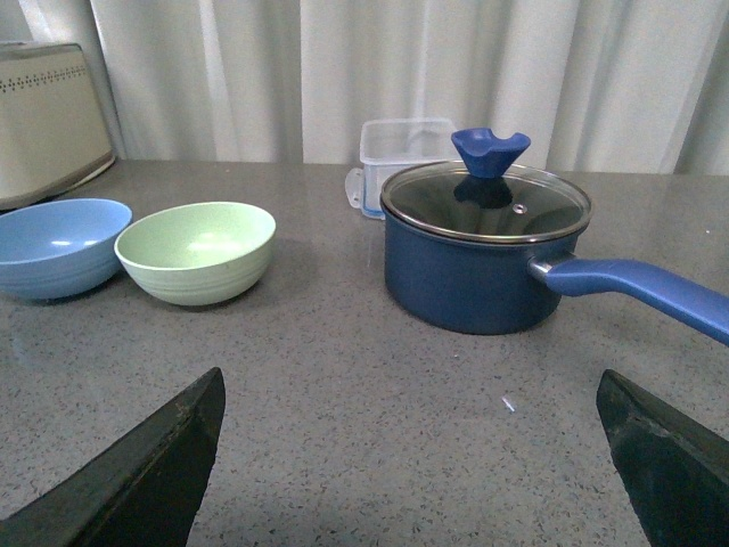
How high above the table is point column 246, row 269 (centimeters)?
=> 4.0
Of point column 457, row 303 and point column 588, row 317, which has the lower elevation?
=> point column 588, row 317
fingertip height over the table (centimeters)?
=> 15.3
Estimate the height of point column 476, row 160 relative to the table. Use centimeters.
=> 12.4
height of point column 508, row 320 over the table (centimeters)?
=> 1.7
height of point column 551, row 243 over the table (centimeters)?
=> 8.5
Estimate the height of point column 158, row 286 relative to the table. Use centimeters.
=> 3.8
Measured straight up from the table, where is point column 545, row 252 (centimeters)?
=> 7.8
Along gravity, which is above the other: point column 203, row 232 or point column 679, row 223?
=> point column 203, row 232
